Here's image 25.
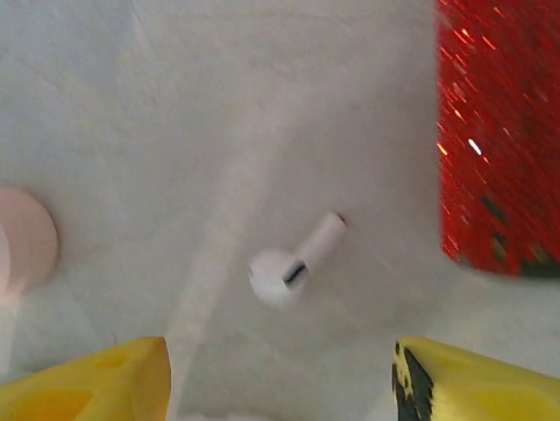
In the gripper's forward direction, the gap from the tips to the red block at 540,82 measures 1.4 centimetres.
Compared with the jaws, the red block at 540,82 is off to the right.
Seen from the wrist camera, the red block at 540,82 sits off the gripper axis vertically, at 5.4 centimetres up.
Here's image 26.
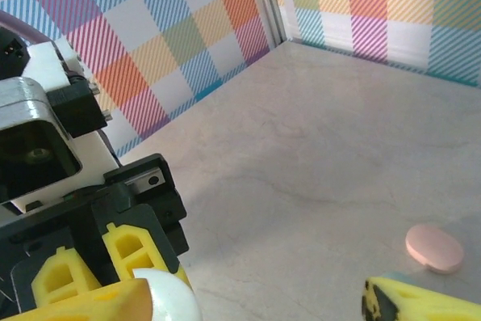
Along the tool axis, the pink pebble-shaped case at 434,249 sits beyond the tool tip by 20.7 centimetres.
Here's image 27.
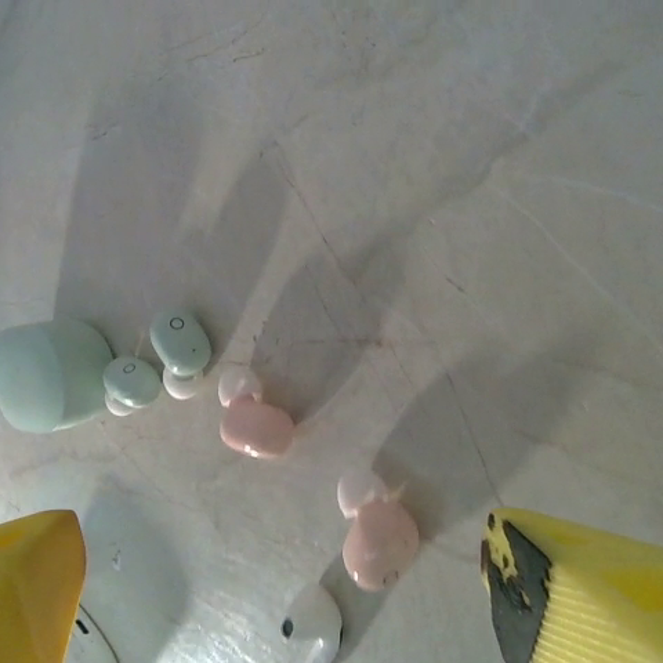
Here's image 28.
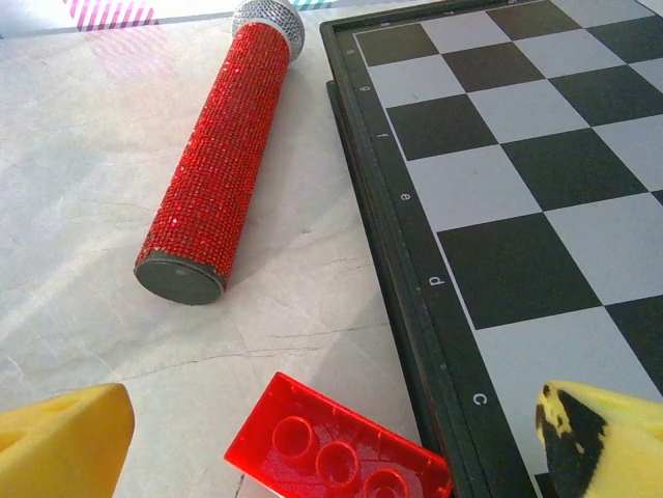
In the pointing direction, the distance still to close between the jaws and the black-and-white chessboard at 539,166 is 9.3 centimetres.
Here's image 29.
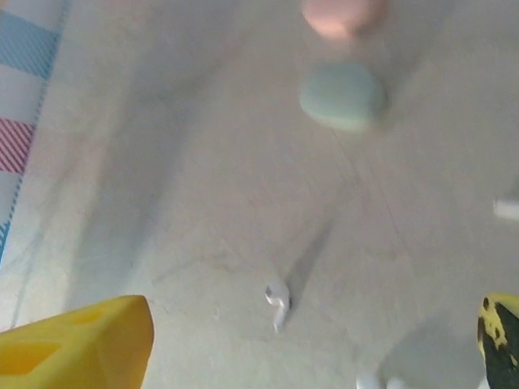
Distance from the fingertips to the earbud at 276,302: 19.5 centimetres.
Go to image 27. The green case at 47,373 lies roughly 12.4 centimetres from the fingertips.
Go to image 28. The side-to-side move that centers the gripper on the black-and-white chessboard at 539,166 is 8.3 centimetres right.
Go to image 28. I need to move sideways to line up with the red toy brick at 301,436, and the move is 1.0 centimetres left.
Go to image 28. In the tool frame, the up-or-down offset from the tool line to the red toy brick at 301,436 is 3.9 centimetres down.
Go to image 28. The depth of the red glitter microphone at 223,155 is 19.7 centimetres.
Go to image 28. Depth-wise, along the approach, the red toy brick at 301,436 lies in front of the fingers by 2.3 centimetres.
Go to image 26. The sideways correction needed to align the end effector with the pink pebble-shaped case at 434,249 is 19.8 centimetres right.
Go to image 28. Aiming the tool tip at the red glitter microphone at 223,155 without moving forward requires 5.2 centimetres left and 2.6 centimetres up.
